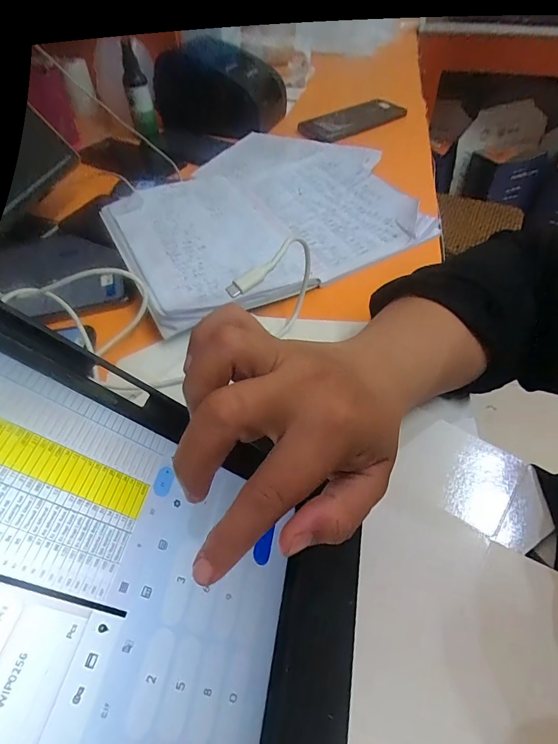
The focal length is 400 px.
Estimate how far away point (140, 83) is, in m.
0.620
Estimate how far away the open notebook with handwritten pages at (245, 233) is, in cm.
48.1
